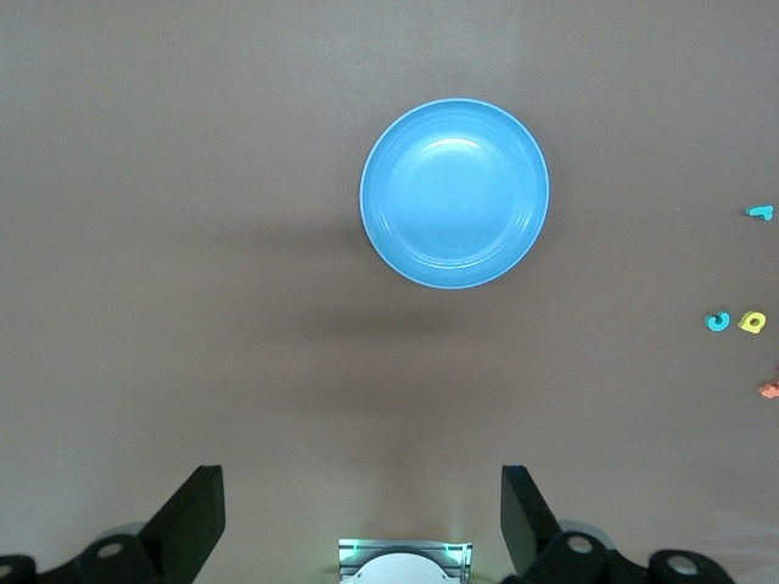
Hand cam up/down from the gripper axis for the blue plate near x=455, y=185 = Up.
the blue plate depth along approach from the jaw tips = 35.6 centimeters.
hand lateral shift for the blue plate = Right: 7.7 centimeters.
